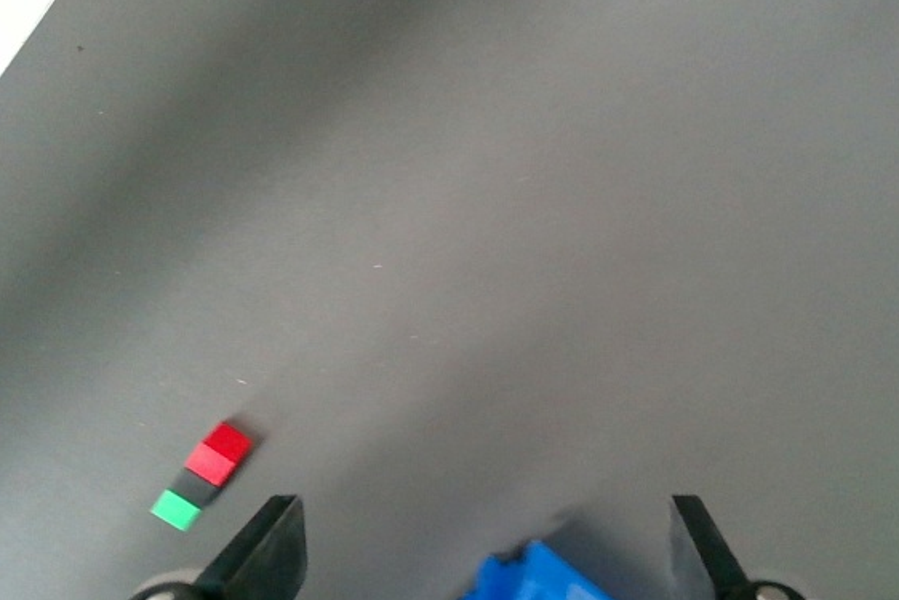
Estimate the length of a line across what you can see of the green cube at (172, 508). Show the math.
True size ≈ 3.7 cm
Edges: (159, 499), (192, 522)
Size in pixels = √((192 - 159)² + (522 - 499)²) = 40 px
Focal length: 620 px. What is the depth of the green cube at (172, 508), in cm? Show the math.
Distance from the camera = focal length · true size / size in pixels = 620 · 3.7 / 40 = 57.4 cm
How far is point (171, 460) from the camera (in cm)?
59.9
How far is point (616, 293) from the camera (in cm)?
52.3
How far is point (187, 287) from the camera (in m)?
0.535
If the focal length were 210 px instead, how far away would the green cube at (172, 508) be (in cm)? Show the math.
Distance from the camera = focal length · true size / size in pixels = 210 · 3.7 / 40 = 19.4 cm
